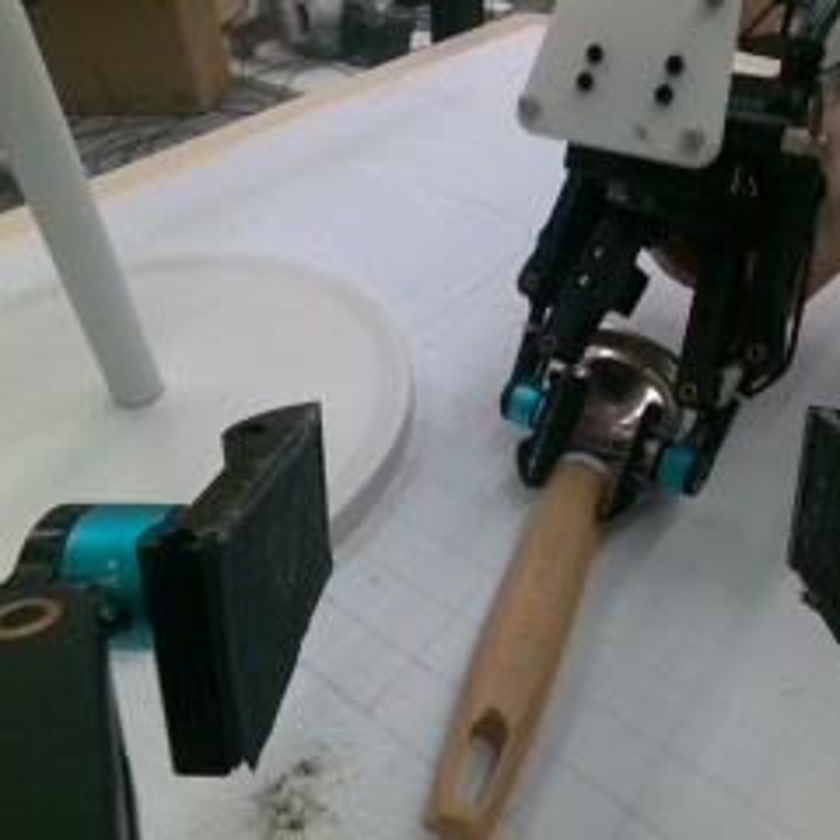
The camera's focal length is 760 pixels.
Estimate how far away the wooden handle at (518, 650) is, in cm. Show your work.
True span ≈ 2.3 cm
Edges: (480, 636), (559, 665)
Span in the image = √((559 − 480)² + (665 − 636)²) = 84 px
Distance from the camera = focal length × true span ÷ span in the image = 760 × 2.3 ÷ 84 = 20.8 cm
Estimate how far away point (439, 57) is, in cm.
68.0
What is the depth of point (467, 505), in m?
0.262
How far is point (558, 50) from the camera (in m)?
0.185
